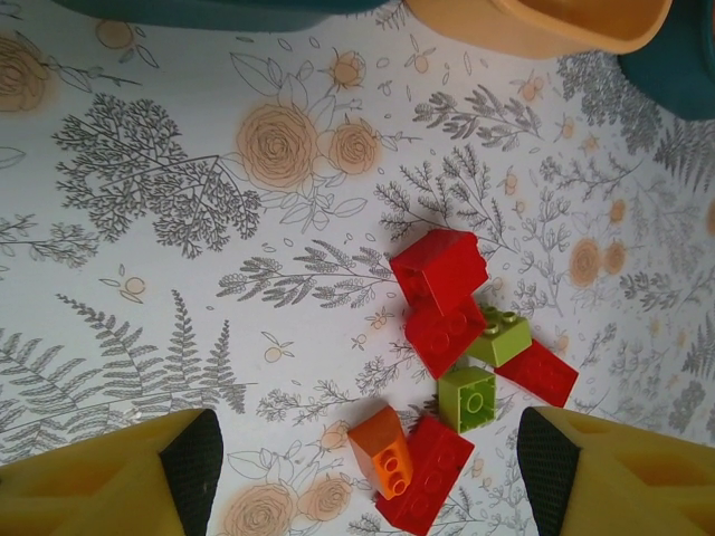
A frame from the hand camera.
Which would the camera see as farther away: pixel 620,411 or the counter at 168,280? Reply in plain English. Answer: In this photo, of pixel 620,411 and the counter at 168,280, the more distant one is pixel 620,411.
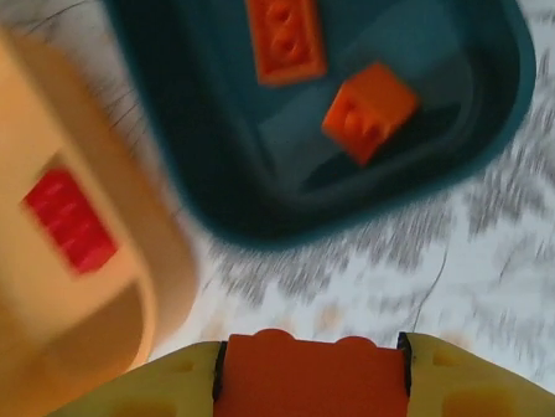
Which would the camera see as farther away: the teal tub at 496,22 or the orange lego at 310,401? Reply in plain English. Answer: In this photo, of the teal tub at 496,22 and the orange lego at 310,401, the more distant one is the teal tub.
